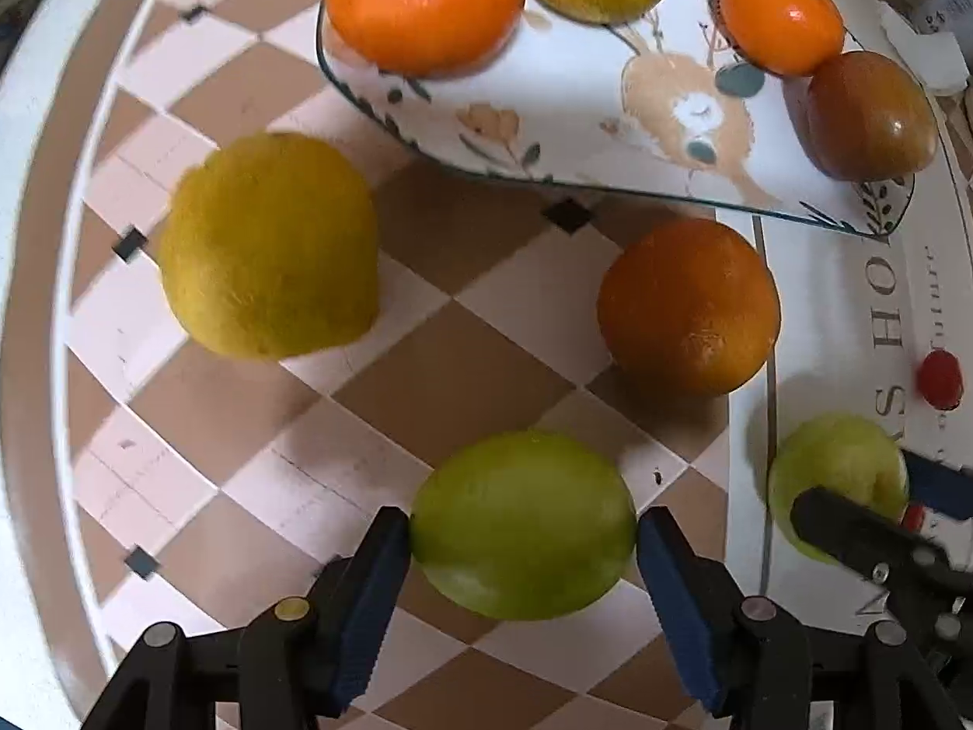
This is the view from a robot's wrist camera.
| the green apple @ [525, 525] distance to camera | 9.8 cm. |
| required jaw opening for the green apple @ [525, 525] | 5.3 cm. |
